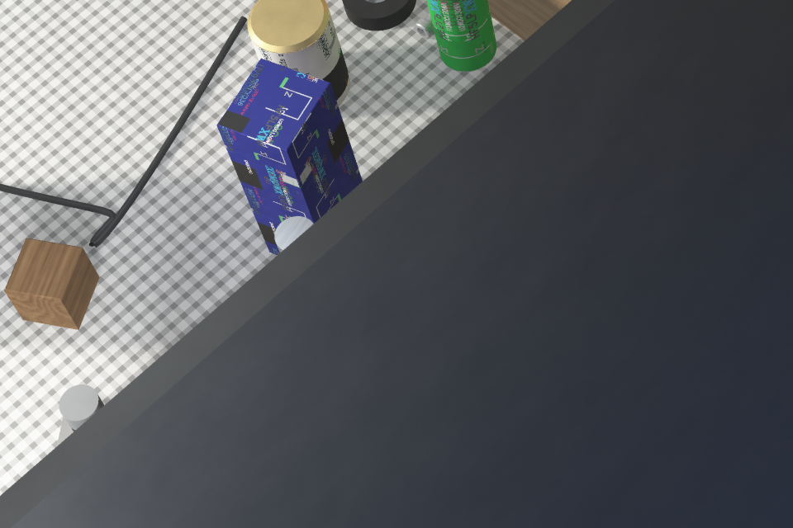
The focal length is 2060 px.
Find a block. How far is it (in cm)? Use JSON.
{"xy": [52, 283], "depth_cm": 177.7}
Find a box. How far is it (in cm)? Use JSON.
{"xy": [288, 147], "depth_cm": 163.0}
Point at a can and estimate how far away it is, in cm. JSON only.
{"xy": [300, 40], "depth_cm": 179.9}
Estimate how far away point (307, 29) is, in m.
1.80
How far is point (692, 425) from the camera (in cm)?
177.4
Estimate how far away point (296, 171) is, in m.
1.66
